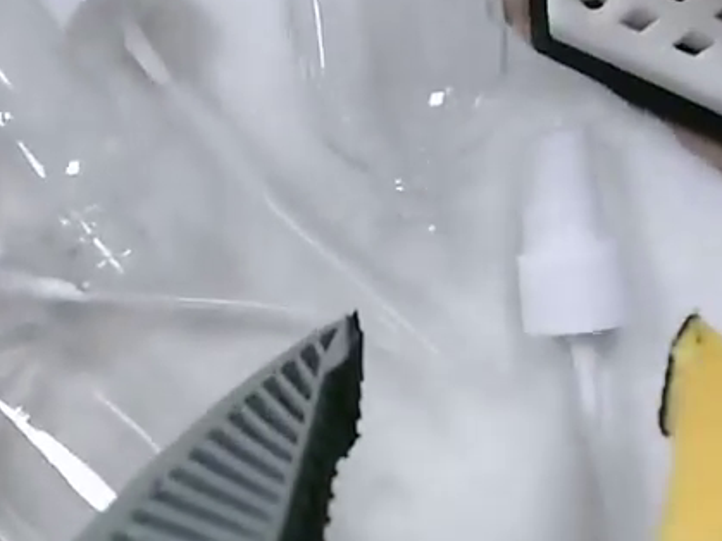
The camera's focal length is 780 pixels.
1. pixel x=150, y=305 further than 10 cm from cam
Yep.
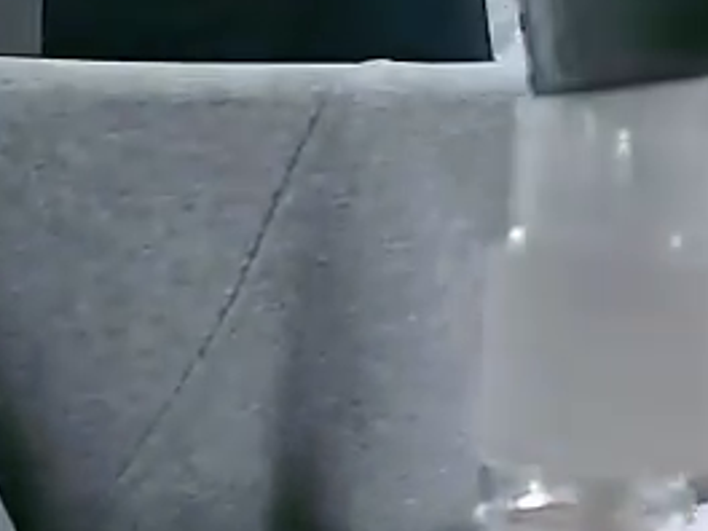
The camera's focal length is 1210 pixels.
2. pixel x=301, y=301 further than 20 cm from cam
Yep.
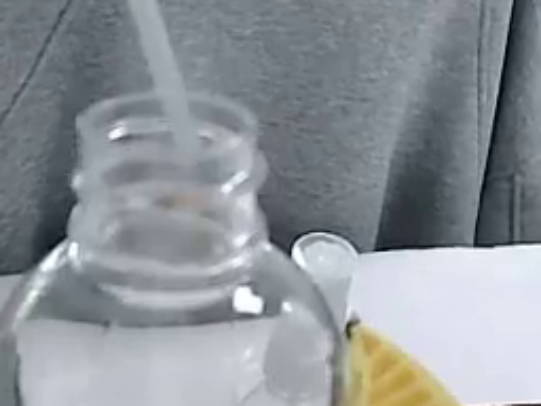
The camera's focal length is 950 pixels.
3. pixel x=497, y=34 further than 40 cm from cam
Yep.
